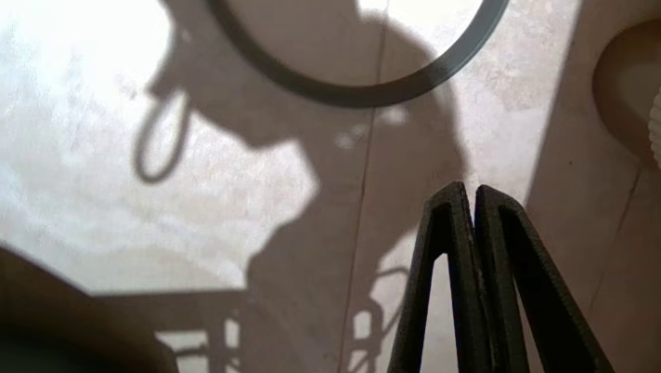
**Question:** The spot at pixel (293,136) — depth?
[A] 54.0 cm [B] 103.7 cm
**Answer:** A

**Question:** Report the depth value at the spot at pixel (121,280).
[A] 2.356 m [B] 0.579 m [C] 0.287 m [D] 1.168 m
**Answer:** B

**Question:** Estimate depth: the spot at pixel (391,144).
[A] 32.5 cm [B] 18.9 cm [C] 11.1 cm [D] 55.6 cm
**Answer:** D

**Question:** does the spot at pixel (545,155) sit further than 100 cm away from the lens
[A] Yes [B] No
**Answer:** B

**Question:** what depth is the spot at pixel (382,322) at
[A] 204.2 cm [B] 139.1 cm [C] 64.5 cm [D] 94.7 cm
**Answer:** C

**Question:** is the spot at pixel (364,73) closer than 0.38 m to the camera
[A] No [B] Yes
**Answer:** A

